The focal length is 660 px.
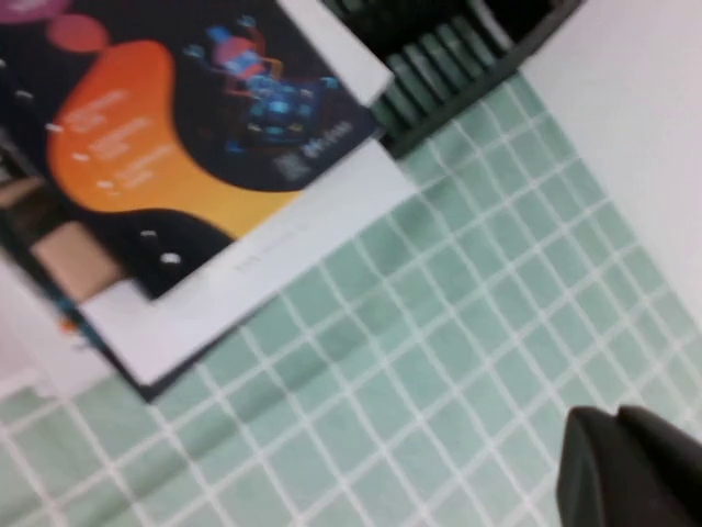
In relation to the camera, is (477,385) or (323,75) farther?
(477,385)

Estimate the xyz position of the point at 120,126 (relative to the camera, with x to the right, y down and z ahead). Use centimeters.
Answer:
(-10.9, -7.1, 32.8)

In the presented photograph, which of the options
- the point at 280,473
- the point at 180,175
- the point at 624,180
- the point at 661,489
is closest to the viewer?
the point at 661,489

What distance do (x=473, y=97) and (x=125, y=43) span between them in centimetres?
34.8

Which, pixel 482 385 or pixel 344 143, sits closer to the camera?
pixel 344 143

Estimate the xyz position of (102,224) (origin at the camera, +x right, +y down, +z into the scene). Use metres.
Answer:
(-0.113, -0.022, 0.314)

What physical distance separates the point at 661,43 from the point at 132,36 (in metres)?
0.411

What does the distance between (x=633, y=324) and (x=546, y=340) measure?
10.6cm

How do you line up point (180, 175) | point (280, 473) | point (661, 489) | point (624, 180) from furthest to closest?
point (624, 180), point (280, 473), point (180, 175), point (661, 489)

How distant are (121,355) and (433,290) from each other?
28.3cm

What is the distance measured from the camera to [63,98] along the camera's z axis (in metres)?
0.319

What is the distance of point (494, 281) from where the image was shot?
56.9cm

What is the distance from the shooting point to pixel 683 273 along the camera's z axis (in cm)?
62.6

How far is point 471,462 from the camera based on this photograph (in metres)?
0.515

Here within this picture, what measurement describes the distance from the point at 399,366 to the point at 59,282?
0.885ft

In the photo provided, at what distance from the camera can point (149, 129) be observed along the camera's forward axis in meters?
0.335

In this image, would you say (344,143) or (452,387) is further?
(452,387)

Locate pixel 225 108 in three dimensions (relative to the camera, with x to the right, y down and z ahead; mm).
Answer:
(-63, -88, 357)

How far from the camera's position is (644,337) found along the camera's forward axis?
626 mm

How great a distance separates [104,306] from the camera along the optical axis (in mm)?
327

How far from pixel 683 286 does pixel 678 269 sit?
0.058 ft

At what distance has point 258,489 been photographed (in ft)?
1.461

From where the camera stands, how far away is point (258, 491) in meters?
0.445
